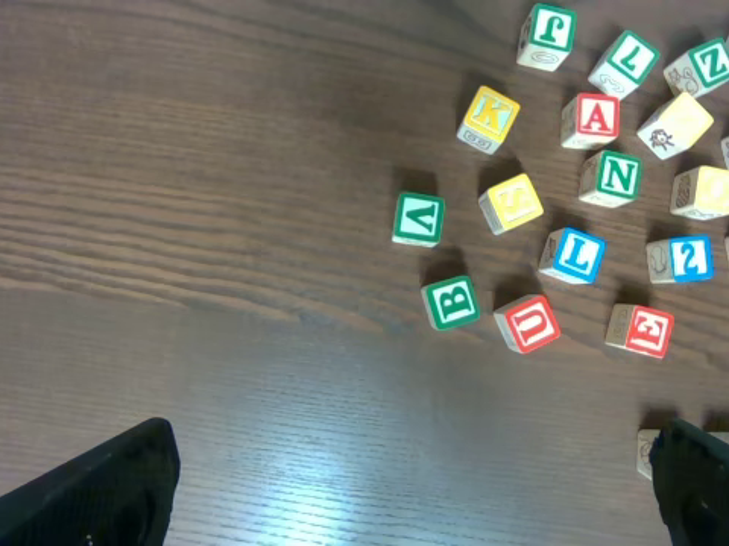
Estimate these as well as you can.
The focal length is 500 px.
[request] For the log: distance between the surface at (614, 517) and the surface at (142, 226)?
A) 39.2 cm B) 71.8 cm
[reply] A)
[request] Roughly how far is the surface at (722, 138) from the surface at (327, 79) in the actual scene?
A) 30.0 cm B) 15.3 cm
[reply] A)
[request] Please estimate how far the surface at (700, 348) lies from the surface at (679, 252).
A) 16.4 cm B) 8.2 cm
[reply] B)
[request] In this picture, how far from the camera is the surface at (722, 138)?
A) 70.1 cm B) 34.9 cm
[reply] B)
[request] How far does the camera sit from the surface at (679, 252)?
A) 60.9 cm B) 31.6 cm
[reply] B)
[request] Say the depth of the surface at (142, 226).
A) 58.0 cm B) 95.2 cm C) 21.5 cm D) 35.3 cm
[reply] D)
